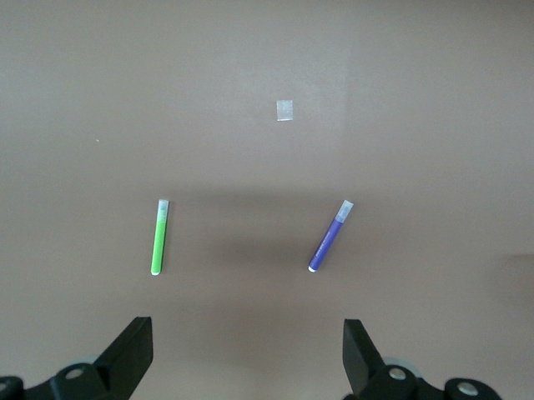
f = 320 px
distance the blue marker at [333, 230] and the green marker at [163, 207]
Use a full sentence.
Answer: The distance of the blue marker at [333, 230] from the green marker at [163, 207] is about 0.289 m.
